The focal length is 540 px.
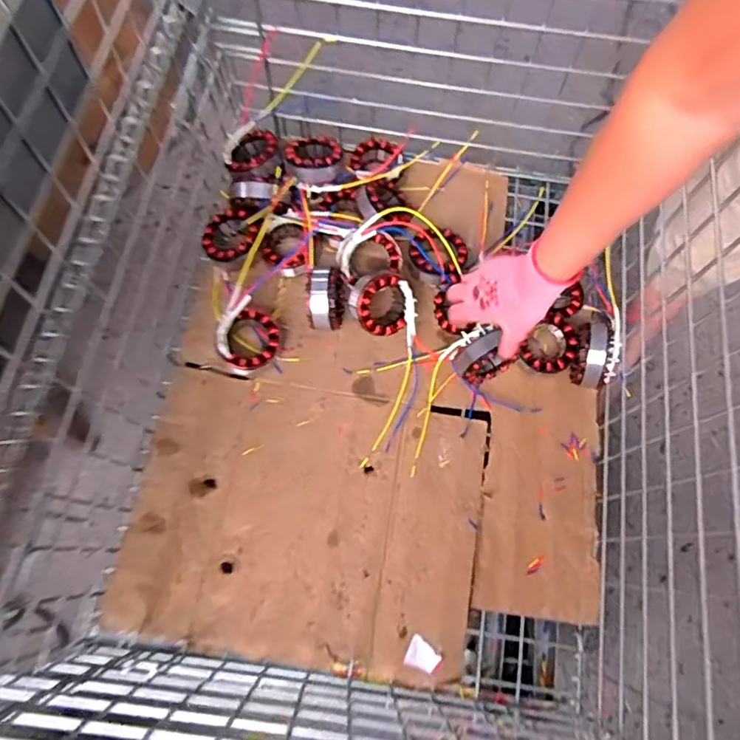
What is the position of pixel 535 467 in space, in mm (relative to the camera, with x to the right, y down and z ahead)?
(221, 131, 721)

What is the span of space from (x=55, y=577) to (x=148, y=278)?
33.4cm

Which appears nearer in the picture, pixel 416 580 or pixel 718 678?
pixel 718 678

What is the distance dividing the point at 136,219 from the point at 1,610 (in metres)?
0.403

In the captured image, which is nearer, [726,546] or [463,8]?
[726,546]

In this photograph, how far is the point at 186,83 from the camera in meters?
0.669

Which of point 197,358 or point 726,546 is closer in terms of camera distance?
point 726,546

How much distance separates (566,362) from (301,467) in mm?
384

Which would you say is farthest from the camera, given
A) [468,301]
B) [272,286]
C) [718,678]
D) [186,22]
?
[272,286]

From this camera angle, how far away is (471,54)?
68.7 cm

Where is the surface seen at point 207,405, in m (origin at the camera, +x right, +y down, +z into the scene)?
(-0.220, 0.048, 0.731)

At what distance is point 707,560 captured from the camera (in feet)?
1.477

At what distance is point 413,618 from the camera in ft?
2.145

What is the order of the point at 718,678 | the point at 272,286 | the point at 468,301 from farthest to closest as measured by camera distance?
the point at 272,286
the point at 468,301
the point at 718,678

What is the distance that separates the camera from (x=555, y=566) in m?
0.675

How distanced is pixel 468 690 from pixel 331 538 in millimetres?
241

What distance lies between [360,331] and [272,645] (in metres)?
0.415

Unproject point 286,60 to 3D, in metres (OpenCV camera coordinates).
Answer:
(-0.112, -0.418, 0.731)

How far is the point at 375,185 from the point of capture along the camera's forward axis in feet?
2.565

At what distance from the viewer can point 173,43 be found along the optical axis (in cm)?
61.7

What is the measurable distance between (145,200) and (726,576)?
2.217 ft

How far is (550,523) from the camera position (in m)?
0.689

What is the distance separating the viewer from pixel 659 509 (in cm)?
54.2
